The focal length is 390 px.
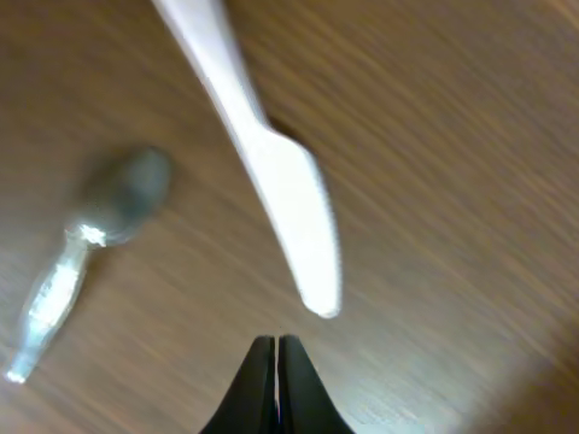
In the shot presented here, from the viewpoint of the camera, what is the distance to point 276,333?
174mm

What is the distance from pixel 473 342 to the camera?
17.2 centimetres

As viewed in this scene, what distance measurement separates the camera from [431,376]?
0.577 ft

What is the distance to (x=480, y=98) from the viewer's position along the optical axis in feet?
0.496

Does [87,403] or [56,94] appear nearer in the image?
[56,94]

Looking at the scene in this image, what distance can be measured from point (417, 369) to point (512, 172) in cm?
9.3

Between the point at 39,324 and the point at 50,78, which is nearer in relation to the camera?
the point at 50,78

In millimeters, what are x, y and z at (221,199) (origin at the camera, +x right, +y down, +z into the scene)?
(-28, -7, 162)

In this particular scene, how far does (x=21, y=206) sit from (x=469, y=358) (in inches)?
8.15

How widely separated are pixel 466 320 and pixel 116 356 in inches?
6.22

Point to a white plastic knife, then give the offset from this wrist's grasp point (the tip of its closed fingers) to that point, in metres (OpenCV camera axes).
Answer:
(282, 206), offset (0.000, -0.038, 0.066)

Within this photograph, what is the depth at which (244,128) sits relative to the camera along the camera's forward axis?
15.6 centimetres

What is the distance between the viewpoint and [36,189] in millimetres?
164

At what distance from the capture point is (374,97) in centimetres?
15.2

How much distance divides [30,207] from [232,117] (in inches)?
3.79

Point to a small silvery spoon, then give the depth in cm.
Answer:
(52, 298), 17.2 cm

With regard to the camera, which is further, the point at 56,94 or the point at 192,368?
the point at 192,368

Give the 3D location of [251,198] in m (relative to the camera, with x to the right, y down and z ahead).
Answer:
(-0.016, -0.008, 0.162)

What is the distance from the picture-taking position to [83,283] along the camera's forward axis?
172 millimetres
